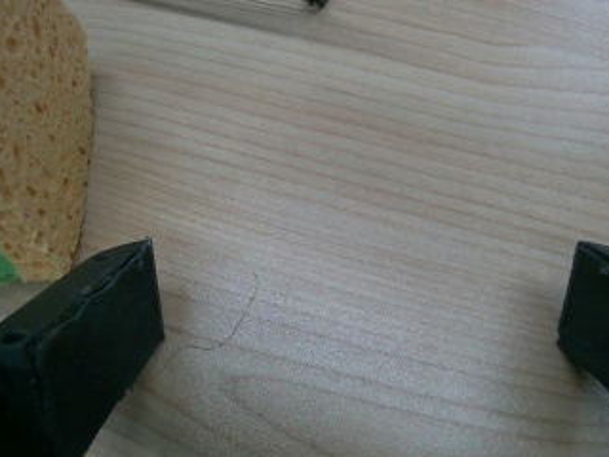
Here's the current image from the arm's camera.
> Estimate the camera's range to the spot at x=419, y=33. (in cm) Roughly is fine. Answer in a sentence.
Seen from the camera, the spot at x=419, y=33 lies at a depth of 14 cm.
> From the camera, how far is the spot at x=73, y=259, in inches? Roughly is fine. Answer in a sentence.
The depth of the spot at x=73, y=259 is 4 in.
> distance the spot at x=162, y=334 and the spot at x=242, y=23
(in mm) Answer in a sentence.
Measured point to point, the spot at x=162, y=334 and the spot at x=242, y=23 are 108 mm apart.
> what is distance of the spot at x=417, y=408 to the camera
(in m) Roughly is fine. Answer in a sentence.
From where the picture was taken, the spot at x=417, y=408 is about 0.09 m away.
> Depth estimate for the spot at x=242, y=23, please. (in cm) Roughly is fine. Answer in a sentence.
Measured from the camera, the spot at x=242, y=23 is 15 cm away.
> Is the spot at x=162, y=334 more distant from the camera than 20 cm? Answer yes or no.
No.
